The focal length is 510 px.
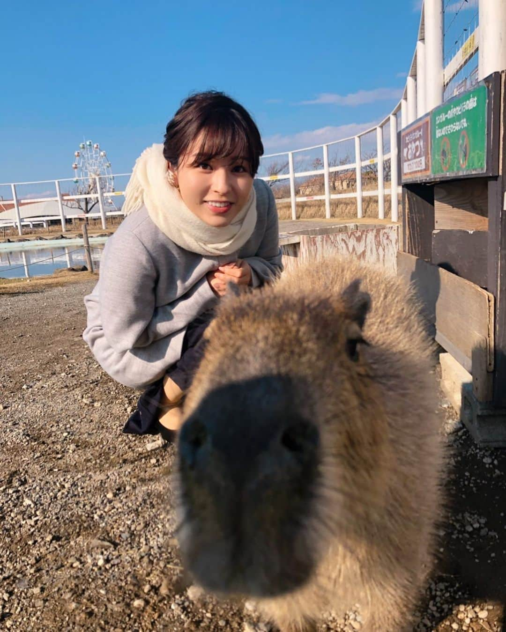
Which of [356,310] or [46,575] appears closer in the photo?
[356,310]

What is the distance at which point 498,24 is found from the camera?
2787 millimetres

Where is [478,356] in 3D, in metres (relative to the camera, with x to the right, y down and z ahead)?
(1.21, 0.22, 2.75)

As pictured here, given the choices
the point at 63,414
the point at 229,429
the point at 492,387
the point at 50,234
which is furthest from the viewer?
the point at 50,234

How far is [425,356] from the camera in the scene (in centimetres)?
246

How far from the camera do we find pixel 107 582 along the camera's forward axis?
220 centimetres

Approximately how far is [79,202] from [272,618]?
31671 millimetres

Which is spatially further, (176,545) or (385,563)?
(176,545)

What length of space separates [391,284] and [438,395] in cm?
65

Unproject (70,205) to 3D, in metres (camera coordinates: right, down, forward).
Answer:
(-12.42, -7.51, 34.78)

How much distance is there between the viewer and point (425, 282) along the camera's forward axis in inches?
151

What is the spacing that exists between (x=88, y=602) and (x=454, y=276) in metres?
2.62

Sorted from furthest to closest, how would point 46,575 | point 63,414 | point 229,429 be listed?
point 63,414 → point 46,575 → point 229,429

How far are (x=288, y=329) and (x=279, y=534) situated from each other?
0.50 meters

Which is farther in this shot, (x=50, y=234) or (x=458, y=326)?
(x=50, y=234)

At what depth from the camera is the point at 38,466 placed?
125 inches

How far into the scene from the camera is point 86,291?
10203mm

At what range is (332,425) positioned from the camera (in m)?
1.19

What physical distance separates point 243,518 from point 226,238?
1778 mm

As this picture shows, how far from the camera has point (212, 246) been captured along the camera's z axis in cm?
258

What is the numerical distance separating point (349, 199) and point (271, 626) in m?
15.9

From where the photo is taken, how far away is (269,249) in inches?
123

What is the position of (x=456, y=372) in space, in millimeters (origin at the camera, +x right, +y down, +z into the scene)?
(1323, 371, 3328)
